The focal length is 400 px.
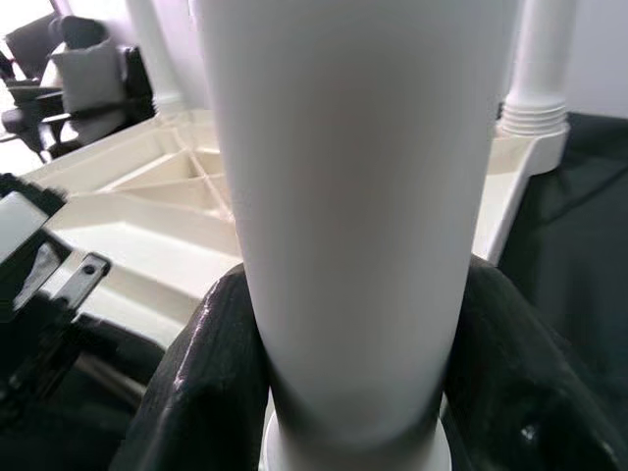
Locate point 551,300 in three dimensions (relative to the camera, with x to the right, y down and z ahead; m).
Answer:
(0.155, 0.046, 0.258)

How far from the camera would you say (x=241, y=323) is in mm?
62

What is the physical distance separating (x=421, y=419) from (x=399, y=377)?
13mm

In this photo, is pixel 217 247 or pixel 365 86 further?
pixel 217 247

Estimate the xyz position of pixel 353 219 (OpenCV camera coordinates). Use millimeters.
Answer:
(5, -2, 51)

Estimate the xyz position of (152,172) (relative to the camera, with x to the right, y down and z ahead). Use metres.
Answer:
(-0.167, -0.061, 0.405)

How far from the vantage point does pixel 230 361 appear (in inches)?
2.26

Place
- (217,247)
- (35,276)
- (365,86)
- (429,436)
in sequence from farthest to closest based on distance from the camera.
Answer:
1. (217,247)
2. (35,276)
3. (429,436)
4. (365,86)

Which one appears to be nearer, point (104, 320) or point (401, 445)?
point (401, 445)

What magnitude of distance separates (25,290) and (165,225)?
0.18 metres

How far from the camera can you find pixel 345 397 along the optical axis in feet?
0.20

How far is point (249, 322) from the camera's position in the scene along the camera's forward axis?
6.3cm

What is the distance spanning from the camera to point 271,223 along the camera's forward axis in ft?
0.17

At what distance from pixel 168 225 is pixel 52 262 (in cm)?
17.2

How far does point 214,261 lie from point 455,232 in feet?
0.85

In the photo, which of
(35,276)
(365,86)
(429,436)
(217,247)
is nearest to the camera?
(365,86)

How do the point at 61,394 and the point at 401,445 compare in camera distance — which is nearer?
the point at 401,445

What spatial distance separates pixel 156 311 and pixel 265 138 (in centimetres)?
22.9

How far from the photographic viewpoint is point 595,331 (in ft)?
0.77

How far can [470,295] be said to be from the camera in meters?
0.06

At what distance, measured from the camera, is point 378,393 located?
6.1 centimetres

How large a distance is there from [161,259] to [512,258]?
0.27 m

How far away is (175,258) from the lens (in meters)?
0.30
